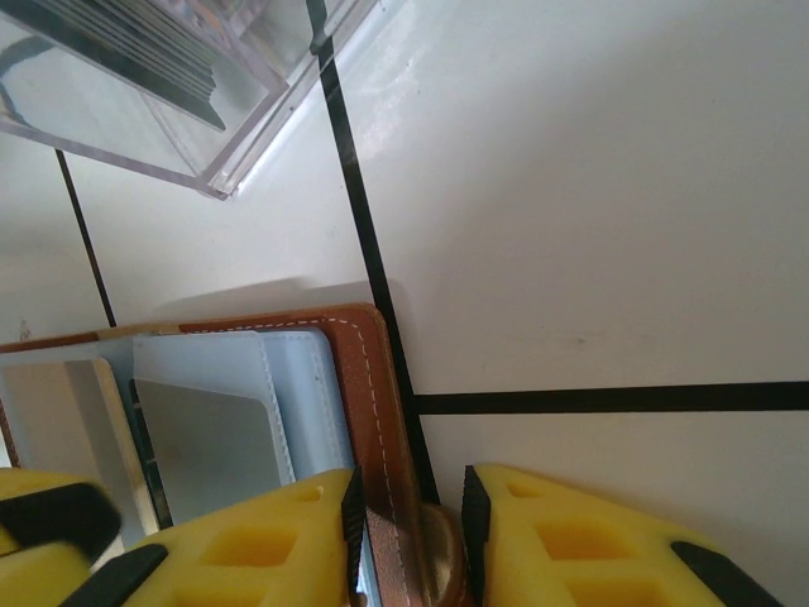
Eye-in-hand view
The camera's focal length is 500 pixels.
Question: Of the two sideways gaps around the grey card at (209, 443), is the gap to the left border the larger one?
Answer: no

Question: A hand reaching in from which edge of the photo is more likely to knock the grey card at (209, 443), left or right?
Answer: left

